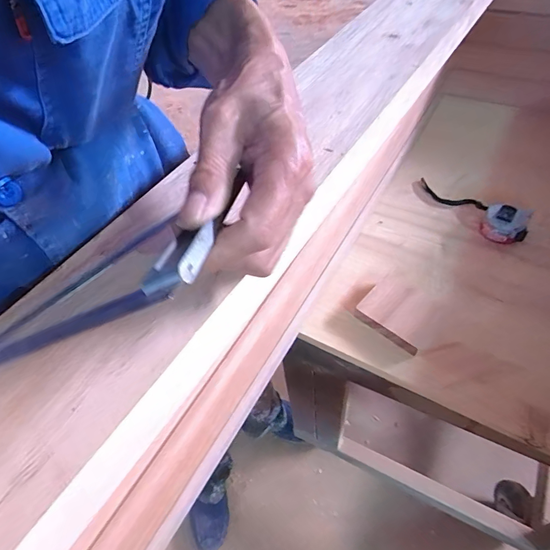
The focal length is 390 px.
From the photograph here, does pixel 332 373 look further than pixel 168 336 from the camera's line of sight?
Yes

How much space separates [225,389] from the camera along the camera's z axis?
36.0 cm

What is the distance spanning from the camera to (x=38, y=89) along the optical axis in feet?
0.69

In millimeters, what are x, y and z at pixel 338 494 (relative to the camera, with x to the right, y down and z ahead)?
(162, 558, 992)

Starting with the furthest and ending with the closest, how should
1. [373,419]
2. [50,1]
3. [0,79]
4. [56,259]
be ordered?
[373,419] > [56,259] > [0,79] > [50,1]

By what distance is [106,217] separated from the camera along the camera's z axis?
31.7 cm

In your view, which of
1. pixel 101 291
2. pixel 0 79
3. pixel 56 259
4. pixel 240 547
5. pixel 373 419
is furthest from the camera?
pixel 373 419

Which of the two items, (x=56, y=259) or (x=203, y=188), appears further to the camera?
(x=56, y=259)

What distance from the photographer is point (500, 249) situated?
1.907ft

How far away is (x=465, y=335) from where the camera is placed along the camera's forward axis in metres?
0.55

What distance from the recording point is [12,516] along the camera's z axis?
17.8 centimetres

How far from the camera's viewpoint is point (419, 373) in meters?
0.48

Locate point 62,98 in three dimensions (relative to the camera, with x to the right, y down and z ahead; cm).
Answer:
(-12.4, -10.3, 22.8)

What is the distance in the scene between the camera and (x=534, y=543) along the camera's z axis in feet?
2.33

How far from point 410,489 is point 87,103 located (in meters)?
0.90

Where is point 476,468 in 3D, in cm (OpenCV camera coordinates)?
(48.0, 46.2, 93.1)

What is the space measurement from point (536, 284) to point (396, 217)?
0.22 meters

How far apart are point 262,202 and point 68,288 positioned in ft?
0.51

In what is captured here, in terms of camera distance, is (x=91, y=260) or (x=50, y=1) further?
(x=91, y=260)

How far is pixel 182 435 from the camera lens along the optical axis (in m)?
0.31

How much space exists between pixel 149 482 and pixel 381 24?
0.52m

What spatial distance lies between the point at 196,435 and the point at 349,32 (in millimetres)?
466

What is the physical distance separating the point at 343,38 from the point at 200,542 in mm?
1080
